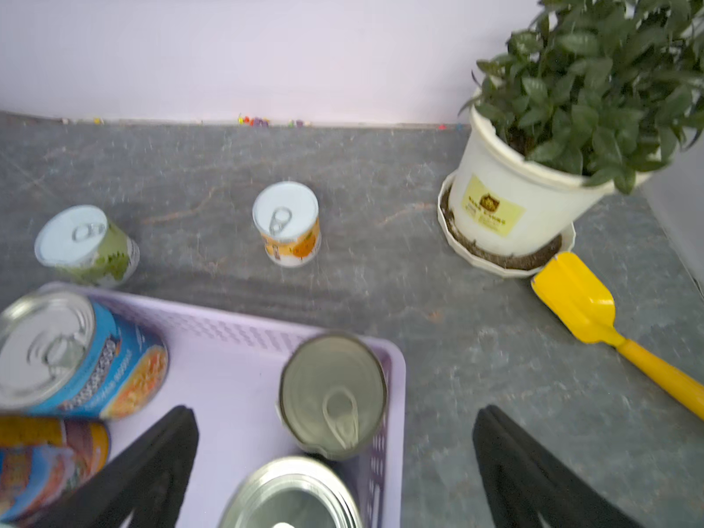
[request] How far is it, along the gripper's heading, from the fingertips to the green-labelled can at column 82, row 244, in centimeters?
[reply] 23.1 cm
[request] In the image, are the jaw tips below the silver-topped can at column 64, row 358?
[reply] yes
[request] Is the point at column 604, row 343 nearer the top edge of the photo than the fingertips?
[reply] yes
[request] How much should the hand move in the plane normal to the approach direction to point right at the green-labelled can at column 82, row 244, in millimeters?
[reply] left: 277 mm / down: 46 mm
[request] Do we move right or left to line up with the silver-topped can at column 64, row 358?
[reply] left
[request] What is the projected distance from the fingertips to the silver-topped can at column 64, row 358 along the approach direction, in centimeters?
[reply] 9.8 cm
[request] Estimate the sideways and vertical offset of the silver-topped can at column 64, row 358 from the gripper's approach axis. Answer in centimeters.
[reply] left: 19.7 cm / down: 7.0 cm
